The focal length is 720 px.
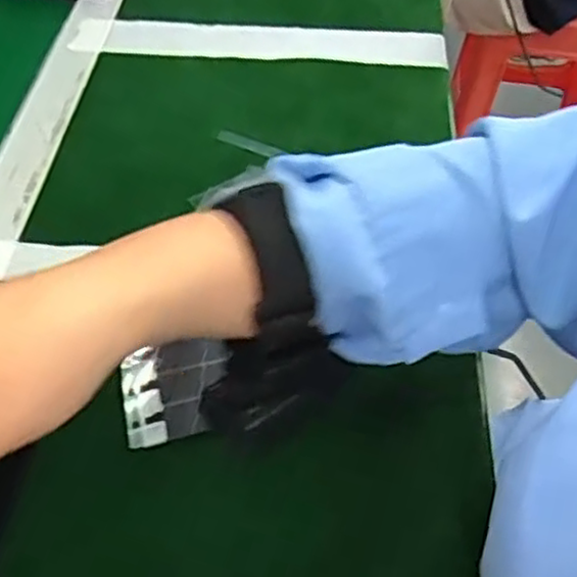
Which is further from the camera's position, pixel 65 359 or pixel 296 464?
pixel 296 464

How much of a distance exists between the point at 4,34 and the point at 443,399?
523 millimetres

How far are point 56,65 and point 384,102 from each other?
0.269 m

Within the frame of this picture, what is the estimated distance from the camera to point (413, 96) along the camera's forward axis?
0.585m

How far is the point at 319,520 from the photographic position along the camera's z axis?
368 mm

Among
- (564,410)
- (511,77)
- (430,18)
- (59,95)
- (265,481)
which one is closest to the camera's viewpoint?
(564,410)

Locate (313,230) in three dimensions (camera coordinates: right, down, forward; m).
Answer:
(0.010, -0.022, 0.278)

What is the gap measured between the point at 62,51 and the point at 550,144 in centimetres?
45.8

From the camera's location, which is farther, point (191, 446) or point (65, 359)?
point (191, 446)

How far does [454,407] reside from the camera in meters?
0.410

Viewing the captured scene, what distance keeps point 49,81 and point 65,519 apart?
1.196 feet

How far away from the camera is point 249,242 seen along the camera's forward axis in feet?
0.908

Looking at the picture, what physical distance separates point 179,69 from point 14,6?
0.640 ft

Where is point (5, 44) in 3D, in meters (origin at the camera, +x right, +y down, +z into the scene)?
(-0.253, -0.220, 0.670)

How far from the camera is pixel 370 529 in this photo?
1.204ft

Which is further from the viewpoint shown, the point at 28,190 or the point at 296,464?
the point at 28,190

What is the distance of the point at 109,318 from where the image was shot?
0.844ft

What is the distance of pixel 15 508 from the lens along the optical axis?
0.367 m

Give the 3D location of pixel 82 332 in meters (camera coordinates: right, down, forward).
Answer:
(-0.070, 0.015, 0.255)

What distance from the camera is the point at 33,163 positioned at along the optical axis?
54.2cm

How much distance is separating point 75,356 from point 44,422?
2.4 centimetres

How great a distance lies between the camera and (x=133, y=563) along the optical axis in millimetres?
357

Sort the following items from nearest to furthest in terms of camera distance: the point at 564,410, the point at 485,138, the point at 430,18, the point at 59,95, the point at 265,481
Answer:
the point at 564,410, the point at 485,138, the point at 265,481, the point at 59,95, the point at 430,18
